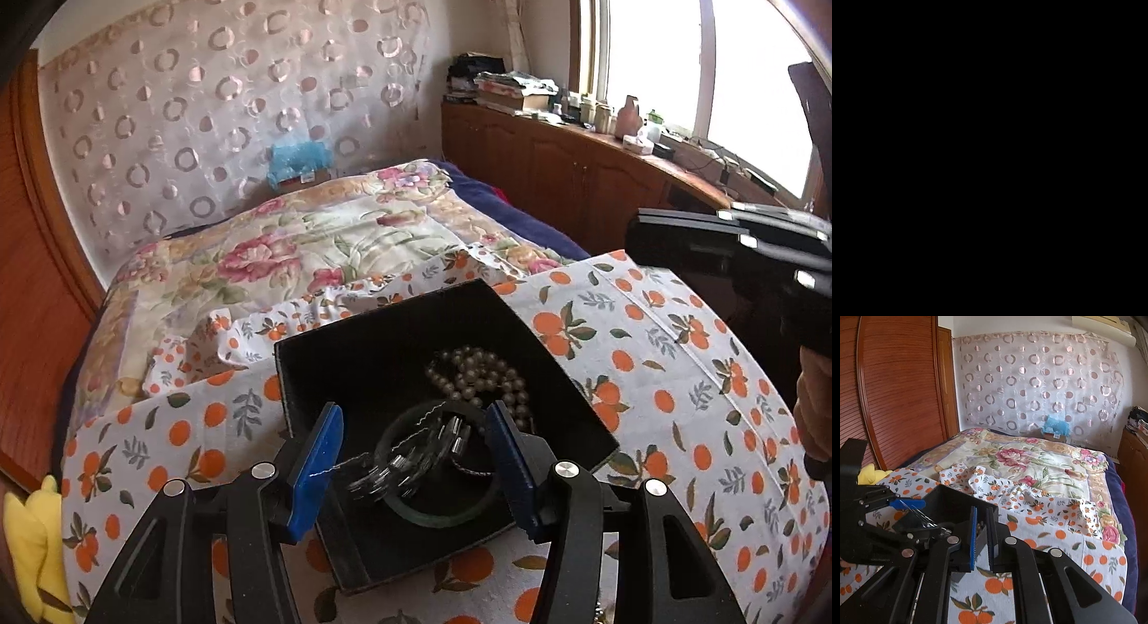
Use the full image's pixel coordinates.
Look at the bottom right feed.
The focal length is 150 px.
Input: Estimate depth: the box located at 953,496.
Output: 25.5 centimetres
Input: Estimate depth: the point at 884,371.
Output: 58.4 centimetres
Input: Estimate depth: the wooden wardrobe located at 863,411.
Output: 55.6 centimetres
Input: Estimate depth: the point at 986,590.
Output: 15.5 centimetres
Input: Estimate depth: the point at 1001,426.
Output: 210.0 centimetres
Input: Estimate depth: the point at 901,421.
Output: 86.5 centimetres
